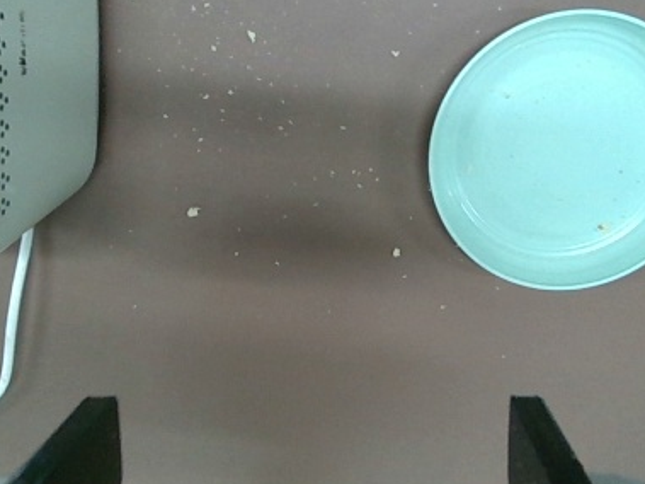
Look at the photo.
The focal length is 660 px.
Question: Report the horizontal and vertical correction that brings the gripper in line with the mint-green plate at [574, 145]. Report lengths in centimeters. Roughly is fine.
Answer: 16 centimeters to the right, 5 centimeters up.

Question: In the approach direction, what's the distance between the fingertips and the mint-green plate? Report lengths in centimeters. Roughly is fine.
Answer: 31 centimeters.

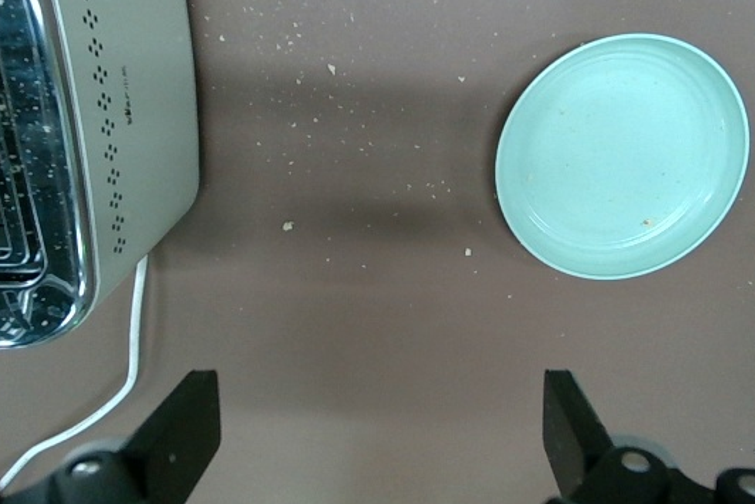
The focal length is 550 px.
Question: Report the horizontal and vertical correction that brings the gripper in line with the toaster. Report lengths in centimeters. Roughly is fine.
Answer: 14 centimeters to the left, 8 centimeters up.

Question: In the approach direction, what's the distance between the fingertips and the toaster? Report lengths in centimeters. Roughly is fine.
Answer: 9 centimeters.

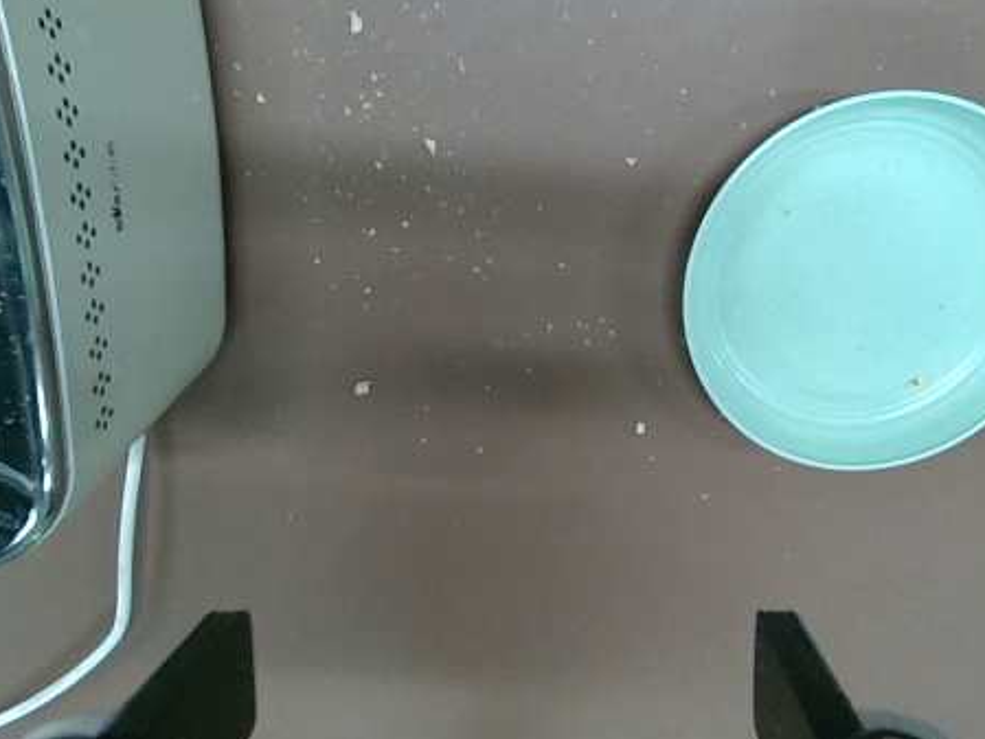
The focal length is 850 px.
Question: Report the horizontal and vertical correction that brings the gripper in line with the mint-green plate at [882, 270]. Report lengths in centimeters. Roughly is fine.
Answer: 18 centimeters to the right, 6 centimeters up.

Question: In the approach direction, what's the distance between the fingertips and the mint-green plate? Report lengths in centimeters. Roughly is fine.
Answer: 28 centimeters.

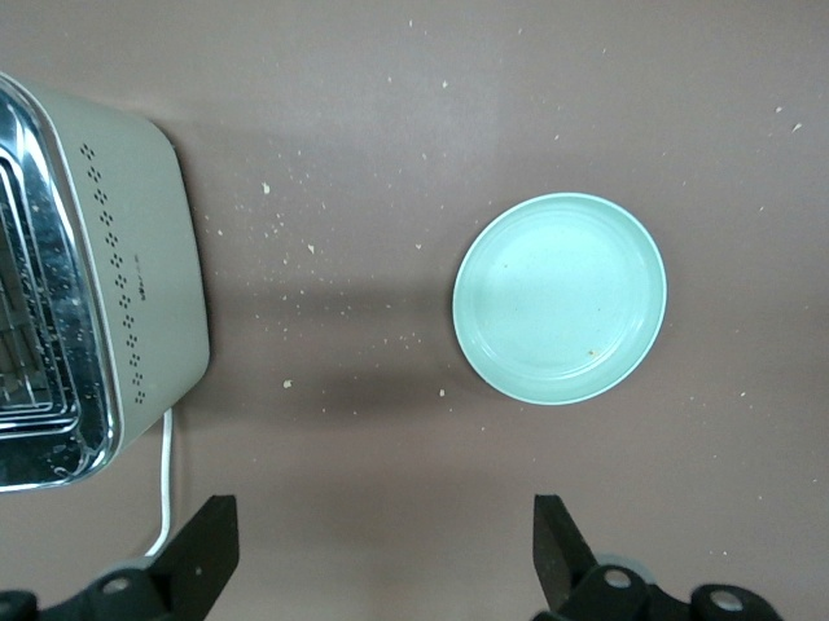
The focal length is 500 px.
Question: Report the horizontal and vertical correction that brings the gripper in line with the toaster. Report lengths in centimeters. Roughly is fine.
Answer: 18 centimeters to the left, 5 centimeters up.

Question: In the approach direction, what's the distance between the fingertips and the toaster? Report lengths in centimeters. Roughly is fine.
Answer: 14 centimeters.

